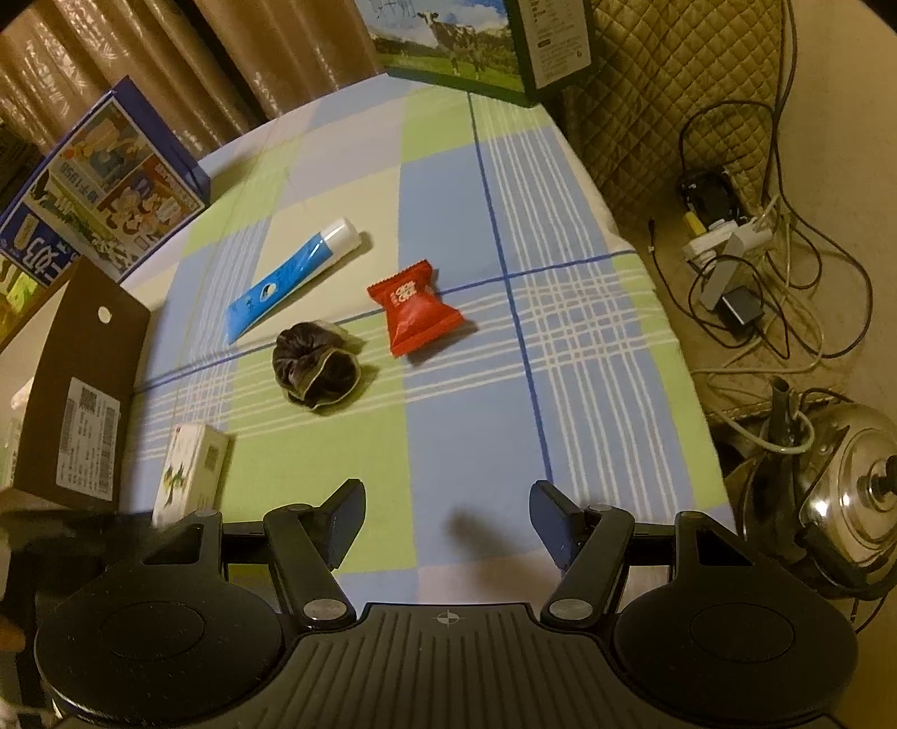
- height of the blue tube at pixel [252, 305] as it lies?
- ~0.9 inches
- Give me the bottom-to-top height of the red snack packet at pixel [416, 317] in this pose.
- ~0.9 inches
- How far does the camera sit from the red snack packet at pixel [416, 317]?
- ~10.1 inches
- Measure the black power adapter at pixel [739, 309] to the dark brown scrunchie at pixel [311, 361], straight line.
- ~22.3 inches
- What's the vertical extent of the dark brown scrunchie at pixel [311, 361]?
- ~1.3 inches
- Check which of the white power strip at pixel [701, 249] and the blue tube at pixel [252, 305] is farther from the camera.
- the white power strip
